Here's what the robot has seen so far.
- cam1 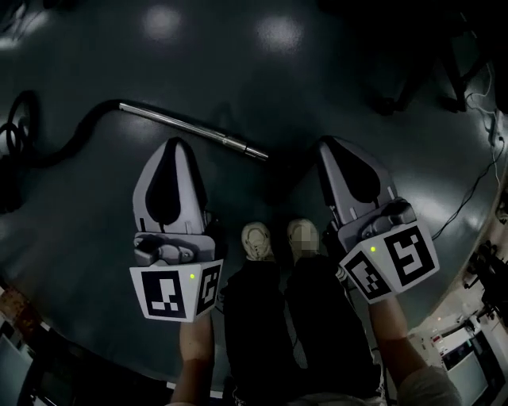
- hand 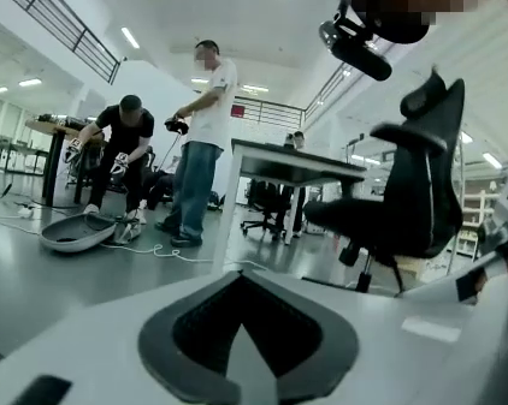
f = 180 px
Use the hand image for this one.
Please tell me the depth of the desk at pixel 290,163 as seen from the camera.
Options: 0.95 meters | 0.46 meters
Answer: 0.95 meters
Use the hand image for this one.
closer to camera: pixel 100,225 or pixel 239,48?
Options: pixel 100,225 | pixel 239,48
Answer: pixel 100,225
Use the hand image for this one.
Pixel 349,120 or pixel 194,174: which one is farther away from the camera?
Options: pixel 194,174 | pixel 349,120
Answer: pixel 349,120
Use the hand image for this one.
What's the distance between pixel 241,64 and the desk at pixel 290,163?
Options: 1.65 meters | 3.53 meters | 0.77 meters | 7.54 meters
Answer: 7.54 meters
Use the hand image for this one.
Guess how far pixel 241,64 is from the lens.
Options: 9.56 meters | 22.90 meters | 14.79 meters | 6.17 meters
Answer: 6.17 meters
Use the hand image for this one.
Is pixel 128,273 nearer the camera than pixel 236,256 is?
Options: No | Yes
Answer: Yes
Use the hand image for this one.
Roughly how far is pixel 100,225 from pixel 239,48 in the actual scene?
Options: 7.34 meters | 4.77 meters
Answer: 7.34 meters
